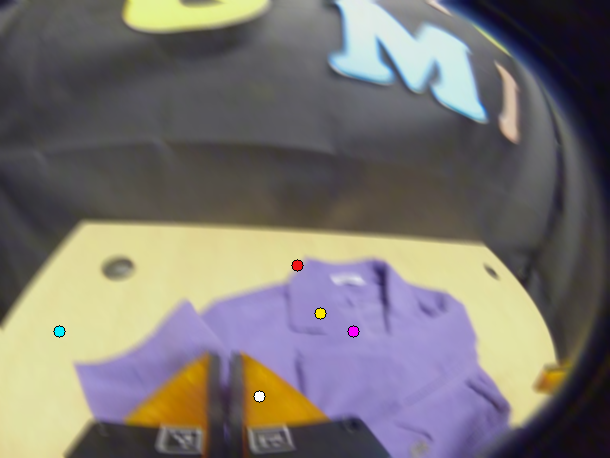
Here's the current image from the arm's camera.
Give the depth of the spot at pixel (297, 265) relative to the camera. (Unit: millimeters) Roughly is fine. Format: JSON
{"value_mm": 429}
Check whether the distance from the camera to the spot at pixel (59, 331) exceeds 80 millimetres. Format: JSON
{"value": true}
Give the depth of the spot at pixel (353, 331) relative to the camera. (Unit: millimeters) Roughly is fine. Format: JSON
{"value_mm": 296}
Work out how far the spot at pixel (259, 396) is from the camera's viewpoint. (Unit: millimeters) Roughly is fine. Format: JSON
{"value_mm": 85}
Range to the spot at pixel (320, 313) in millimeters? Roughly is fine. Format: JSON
{"value_mm": 315}
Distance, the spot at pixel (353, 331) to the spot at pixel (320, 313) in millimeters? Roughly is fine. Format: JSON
{"value_mm": 51}
